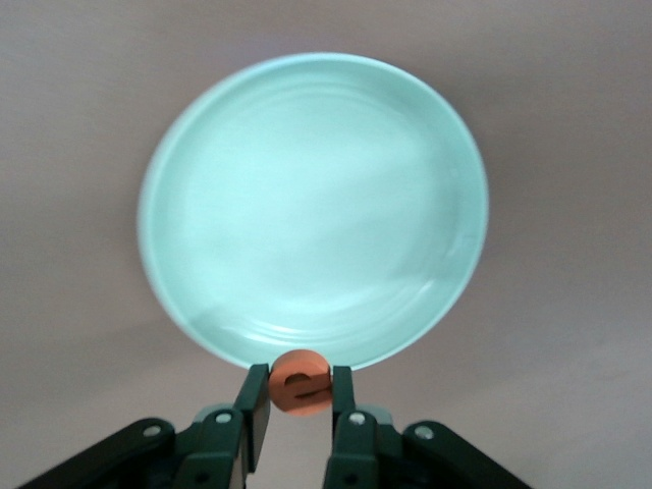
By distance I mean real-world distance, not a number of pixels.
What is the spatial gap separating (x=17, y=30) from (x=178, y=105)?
7.5 cm

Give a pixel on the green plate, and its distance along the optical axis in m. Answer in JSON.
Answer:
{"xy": [316, 203], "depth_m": 0.238}

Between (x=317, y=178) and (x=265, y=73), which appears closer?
(x=265, y=73)

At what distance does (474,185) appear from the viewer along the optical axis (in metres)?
0.229

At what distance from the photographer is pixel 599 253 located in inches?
11.53

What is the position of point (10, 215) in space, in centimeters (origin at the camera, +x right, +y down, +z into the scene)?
(-17.7, -1.7, 21.7)

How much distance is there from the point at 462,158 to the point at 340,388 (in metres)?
0.150

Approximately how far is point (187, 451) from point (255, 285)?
0.490 ft

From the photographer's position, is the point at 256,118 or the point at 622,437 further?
the point at 622,437

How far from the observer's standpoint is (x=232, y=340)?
255 millimetres

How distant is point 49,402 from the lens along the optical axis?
0.272 meters

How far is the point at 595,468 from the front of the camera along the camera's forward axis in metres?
0.412

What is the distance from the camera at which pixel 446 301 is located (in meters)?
0.260

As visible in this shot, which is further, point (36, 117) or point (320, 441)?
point (320, 441)

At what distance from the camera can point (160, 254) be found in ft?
0.727

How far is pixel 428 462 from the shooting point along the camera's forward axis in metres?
0.099

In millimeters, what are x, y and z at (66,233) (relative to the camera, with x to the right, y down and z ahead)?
(-152, -7, 226)

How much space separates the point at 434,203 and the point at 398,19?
105 mm
